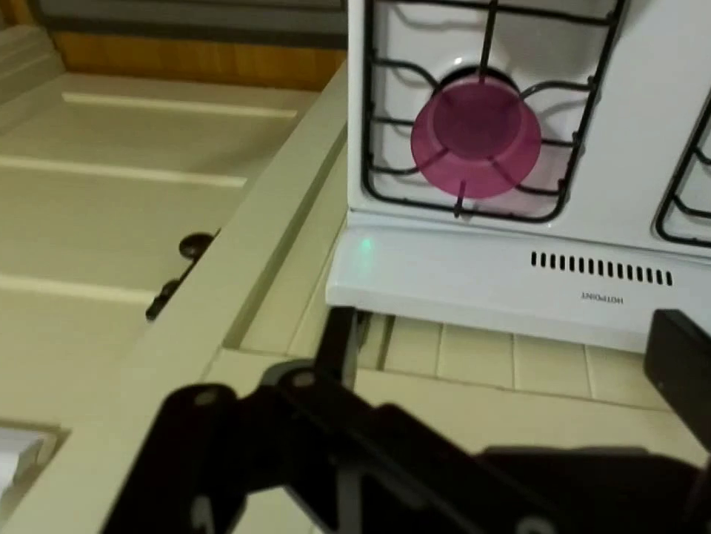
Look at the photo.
So how far away from us is the point at (469, 259) in this picture (millimetres)?
Answer: 615
Determine whether the point at (638, 380) is positioned at a distance of less than 300 mm from the camera. Answer yes or no.
Answer: no
I'd like to know the distance between the point at (522, 200) and the point at (638, 380). Measure in millimetres.
Answer: 233
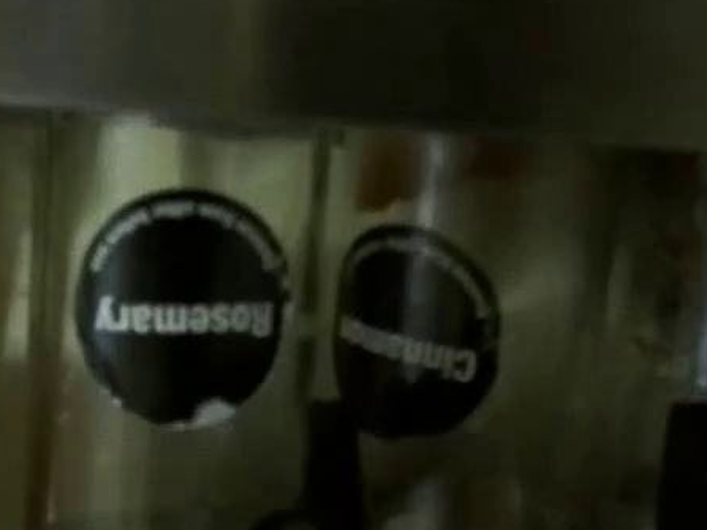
So how far away from us is the point at (125, 375) in this picture (millimetres)?
Answer: 152
Determine whether the point at (94, 306) is positioned at a distance of less than 80 mm from the camera. Answer yes or no.
Answer: no
I'd like to know the distance between the point at (125, 375) and the point at (92, 497). Measure in millimetres.
Answer: 19
